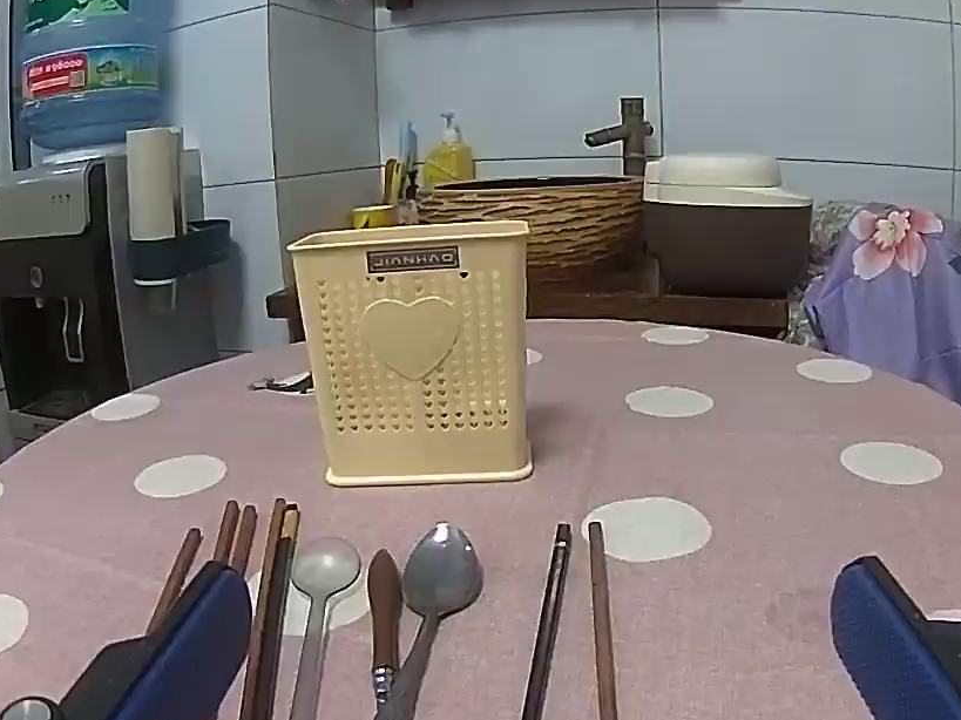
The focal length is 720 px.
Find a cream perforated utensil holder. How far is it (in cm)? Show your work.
Location: (410, 357)
Edges: (310, 359), (523, 349)
Apparent size = √((523 − 310)² + (359 − 349)²) = 213 px
Real size ≈ 13.1 cm
Distance = focal length × real size ÷ apparent size = 720 × 13.1 ÷ 213 = 44.3 cm
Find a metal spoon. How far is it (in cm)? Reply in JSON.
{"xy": [419, 636], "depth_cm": 29.9}
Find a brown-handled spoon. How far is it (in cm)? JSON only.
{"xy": [381, 706], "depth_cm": 25.4}
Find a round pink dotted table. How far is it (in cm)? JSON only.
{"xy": [772, 423], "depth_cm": 52.5}
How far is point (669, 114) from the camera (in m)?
1.342
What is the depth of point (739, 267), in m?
0.923
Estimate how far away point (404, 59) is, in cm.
142.0
